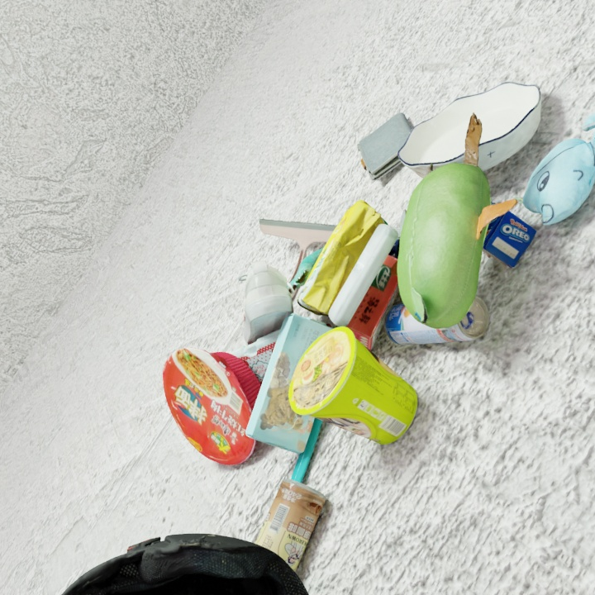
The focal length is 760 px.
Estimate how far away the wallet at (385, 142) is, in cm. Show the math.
Opposite edges: (362, 165), (413, 127)
Physical size ~ 10.8 cm
Size in the image = sqrt((413 - 362)**2 + (165 - 127)**2) = 64 px
Depth = focal length * physical size / size in the image = 760 * 10.8 / 64 = 128.2 cm
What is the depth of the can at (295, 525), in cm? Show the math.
Opposite edges: (305, 485), (277, 554)
Physical size ~ 8.9 cm
Size in the image = sqrt((305 - 277)**2 + (554 - 485)**2) = 74 px
Depth = focal length * physical size / size in the image = 760 * 8.9 / 74 = 91.4 cm
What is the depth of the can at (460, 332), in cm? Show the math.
Opposite edges: (384, 326), (489, 318)
Physical size ~ 12.6 cm
Size in the image = sqrt((489 - 384)**2 + (326 - 318)**2) = 105 px
Depth = focal length * physical size / size in the image = 760 * 12.6 / 105 = 91.2 cm
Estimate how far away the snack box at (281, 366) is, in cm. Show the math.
Opposite edges: (314, 320), (274, 446)
Physical size ~ 17.8 cm
Size in the image = sqrt((314 - 274)**2 + (446 - 320)**2) = 132 px
Depth = focal length * physical size / size in the image = 760 * 17.8 / 132 = 102.5 cm
